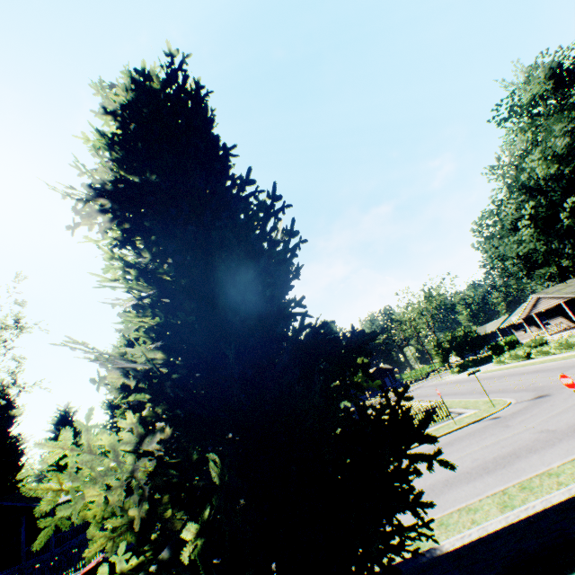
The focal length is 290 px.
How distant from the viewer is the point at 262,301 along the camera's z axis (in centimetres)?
577

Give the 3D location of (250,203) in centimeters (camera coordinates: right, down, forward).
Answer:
(-98, -221, 757)

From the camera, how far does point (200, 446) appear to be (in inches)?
187

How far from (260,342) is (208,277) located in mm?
1923

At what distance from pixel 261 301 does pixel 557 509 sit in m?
7.67

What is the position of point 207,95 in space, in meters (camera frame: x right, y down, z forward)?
(-2.53, -6.10, 9.14)

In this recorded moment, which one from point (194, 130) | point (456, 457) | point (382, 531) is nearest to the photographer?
point (382, 531)

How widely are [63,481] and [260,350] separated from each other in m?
3.77

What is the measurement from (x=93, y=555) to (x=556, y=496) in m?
9.64

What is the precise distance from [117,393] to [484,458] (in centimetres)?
2367

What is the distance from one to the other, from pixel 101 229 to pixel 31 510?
109 ft

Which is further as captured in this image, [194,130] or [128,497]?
[194,130]

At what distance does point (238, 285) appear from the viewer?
5.77m

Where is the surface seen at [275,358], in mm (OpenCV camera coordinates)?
(-263, 1531, 6242)

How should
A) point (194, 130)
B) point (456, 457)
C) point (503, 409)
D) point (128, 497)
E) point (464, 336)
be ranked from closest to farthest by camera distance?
1. point (128, 497)
2. point (194, 130)
3. point (456, 457)
4. point (503, 409)
5. point (464, 336)

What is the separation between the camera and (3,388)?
567 inches

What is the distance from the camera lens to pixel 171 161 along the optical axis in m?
6.93

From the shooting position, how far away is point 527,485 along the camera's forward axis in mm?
8477

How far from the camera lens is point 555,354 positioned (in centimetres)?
2980

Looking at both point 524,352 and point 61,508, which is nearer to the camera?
point 61,508

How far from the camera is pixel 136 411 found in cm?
2103

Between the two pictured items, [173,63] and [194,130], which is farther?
[173,63]

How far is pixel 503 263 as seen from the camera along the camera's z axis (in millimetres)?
33031
